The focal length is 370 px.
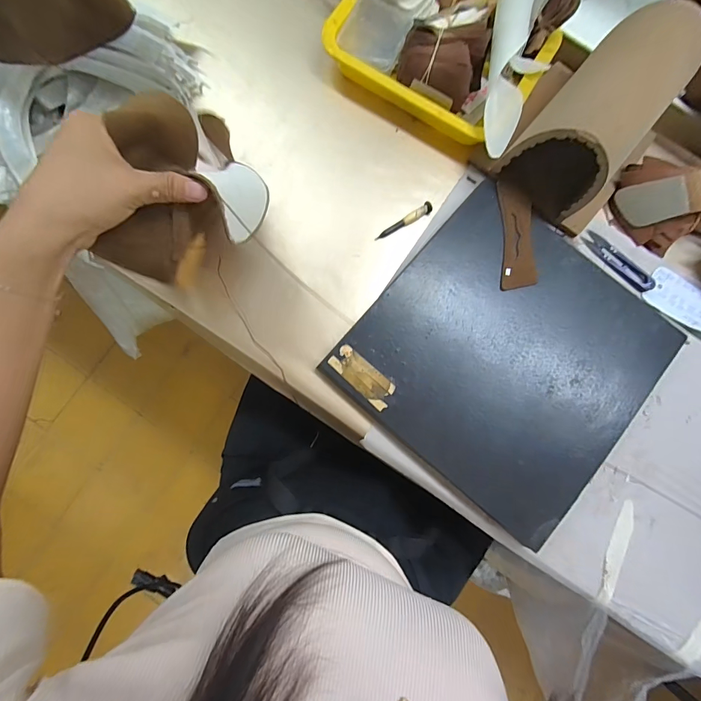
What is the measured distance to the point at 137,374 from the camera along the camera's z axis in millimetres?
1168

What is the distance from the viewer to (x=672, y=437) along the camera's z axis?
436mm

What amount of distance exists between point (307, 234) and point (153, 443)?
975 mm

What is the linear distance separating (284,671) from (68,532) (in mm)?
1195

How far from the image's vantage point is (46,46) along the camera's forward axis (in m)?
0.351

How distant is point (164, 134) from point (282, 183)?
0.210 meters

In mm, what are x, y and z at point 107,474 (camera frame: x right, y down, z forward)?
(-723, 368, 1116)

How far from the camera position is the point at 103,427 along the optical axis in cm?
114.7

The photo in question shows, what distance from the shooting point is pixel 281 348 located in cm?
44.7

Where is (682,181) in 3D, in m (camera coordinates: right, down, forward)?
(0.371, -0.189, 0.419)

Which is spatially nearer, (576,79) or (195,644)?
(195,644)

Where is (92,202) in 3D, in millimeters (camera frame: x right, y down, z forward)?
(-168, -97, 244)

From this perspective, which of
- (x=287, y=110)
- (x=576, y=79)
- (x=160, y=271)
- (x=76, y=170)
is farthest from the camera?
(x=287, y=110)

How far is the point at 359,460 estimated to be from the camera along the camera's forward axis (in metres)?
0.515

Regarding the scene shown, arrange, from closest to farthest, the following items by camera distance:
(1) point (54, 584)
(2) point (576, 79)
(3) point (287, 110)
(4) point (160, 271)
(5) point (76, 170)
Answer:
(5) point (76, 170)
(4) point (160, 271)
(2) point (576, 79)
(3) point (287, 110)
(1) point (54, 584)

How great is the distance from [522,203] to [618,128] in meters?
0.110

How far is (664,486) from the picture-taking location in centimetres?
43.2

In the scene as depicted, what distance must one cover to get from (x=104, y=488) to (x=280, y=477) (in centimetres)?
93.7

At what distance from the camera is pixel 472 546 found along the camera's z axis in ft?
1.884

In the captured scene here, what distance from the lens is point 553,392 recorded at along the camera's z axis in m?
0.423

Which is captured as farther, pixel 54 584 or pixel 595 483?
pixel 54 584

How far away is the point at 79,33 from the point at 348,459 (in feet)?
1.780

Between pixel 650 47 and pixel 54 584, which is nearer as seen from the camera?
pixel 650 47
